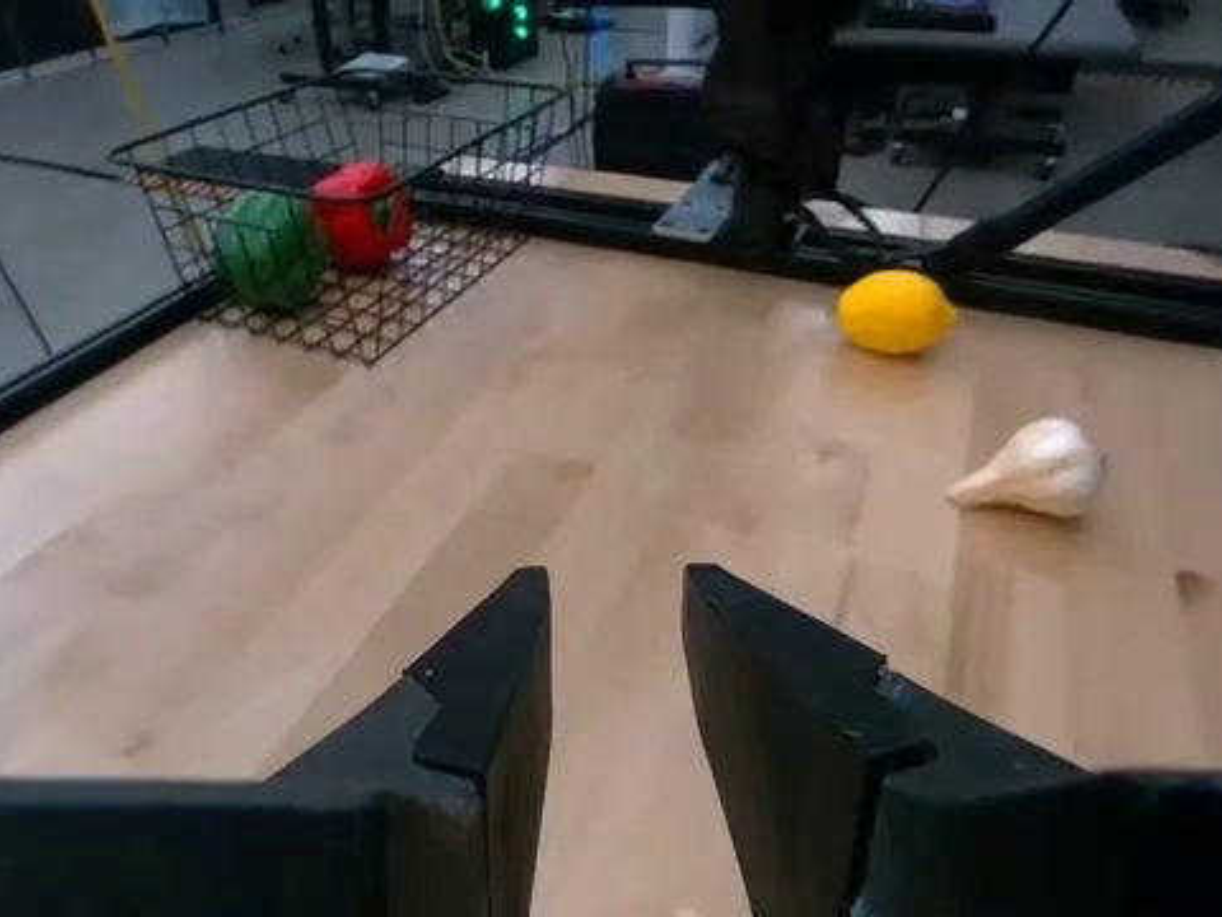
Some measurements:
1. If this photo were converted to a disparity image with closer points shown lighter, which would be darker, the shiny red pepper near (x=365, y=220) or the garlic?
the shiny red pepper
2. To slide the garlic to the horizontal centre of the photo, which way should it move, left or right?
left
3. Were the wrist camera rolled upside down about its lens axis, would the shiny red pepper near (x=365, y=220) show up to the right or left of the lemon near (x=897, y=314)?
right
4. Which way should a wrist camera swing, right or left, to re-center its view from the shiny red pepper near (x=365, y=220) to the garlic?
right
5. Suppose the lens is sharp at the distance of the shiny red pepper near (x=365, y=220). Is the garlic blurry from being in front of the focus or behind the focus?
in front of the focus
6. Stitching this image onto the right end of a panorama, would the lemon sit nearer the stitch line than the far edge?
no
